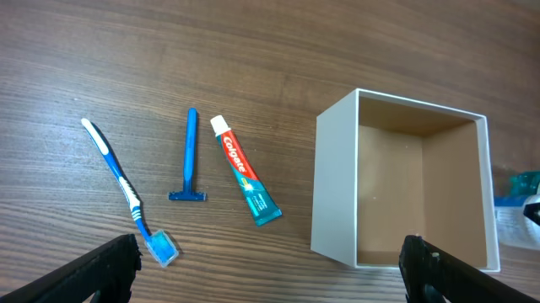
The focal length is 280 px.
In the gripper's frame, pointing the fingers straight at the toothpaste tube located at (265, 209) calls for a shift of 0.6 centimetres to the left and 14.0 centimetres down.
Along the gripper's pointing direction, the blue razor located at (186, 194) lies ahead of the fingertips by 19.3 centimetres.
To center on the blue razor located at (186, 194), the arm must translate left.
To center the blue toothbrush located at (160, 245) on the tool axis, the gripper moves 12.0 centimetres to the left and 15.3 centimetres down.
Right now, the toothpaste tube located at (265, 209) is 24.5 centimetres from the gripper tips.
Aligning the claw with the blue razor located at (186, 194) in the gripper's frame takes 9.6 centimetres to the left and 11.2 centimetres down.
